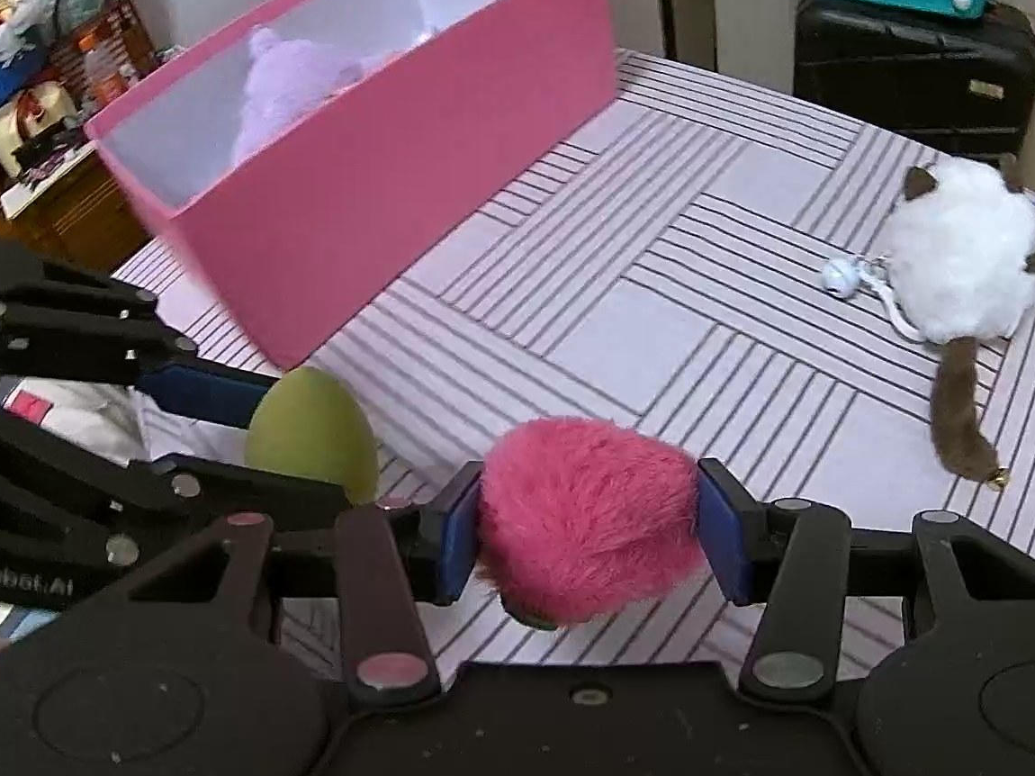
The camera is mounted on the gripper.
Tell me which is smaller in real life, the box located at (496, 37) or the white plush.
the white plush

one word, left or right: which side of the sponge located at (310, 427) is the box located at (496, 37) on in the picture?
right

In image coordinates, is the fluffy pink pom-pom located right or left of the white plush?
left

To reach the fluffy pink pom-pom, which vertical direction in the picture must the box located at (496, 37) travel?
down

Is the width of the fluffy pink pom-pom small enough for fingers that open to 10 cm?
yes

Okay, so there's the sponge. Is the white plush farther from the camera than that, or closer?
farther

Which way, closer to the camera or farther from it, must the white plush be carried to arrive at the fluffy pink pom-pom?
closer

